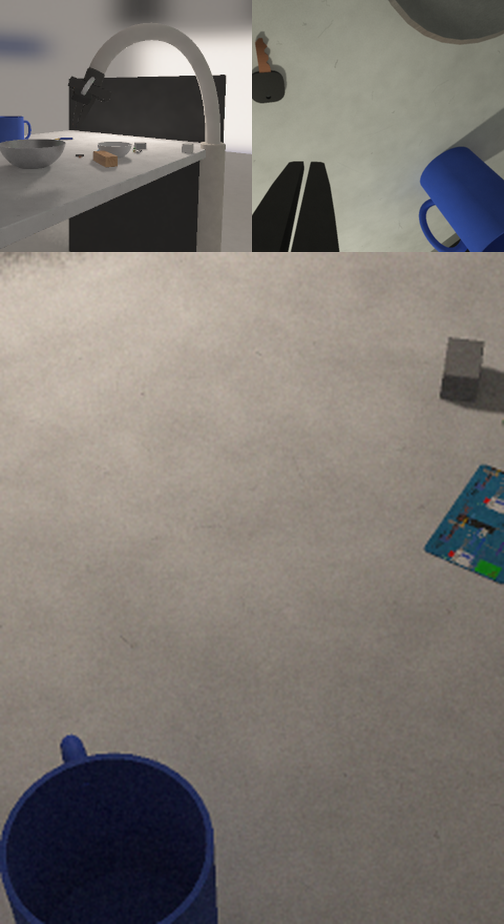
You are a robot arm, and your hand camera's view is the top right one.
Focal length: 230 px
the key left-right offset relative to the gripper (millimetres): 43 to the left
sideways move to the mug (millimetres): 165 to the right
